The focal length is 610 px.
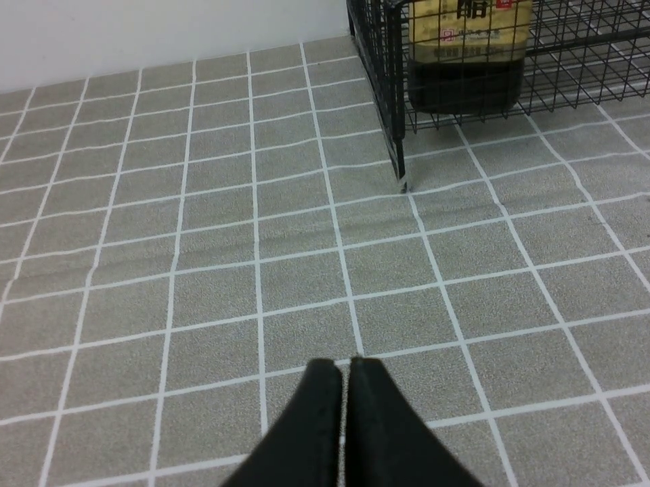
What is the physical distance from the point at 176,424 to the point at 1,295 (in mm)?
149

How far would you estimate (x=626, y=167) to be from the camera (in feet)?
1.19

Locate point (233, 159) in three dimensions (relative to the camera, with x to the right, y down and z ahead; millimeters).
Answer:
(-63, -58, 424)

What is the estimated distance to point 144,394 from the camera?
283 mm

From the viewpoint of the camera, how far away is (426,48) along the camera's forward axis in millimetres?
337

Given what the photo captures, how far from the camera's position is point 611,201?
34.2 cm

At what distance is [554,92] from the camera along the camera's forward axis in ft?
1.42

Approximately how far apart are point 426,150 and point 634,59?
18.6cm

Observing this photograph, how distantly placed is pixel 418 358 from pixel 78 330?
175 mm

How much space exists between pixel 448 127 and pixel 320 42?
0.18m

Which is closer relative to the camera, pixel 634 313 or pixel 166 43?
pixel 634 313

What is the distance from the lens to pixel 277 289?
324 millimetres

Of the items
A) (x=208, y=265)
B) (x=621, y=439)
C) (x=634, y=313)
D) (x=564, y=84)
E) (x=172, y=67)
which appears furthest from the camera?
(x=172, y=67)

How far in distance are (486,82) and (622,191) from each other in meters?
0.10

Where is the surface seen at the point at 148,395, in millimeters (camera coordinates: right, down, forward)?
(-81, 70, 283)

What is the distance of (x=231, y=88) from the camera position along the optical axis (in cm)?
50.2

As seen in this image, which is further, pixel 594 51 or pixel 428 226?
pixel 594 51

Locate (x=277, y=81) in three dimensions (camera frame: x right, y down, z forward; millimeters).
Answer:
(-38, -132, 502)

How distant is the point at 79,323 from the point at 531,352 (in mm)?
227

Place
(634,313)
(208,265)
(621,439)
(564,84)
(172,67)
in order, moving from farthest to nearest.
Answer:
(172,67)
(564,84)
(208,265)
(634,313)
(621,439)

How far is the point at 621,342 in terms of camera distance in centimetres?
27.2

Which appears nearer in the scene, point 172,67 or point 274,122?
point 274,122

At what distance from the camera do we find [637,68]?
17.48 inches
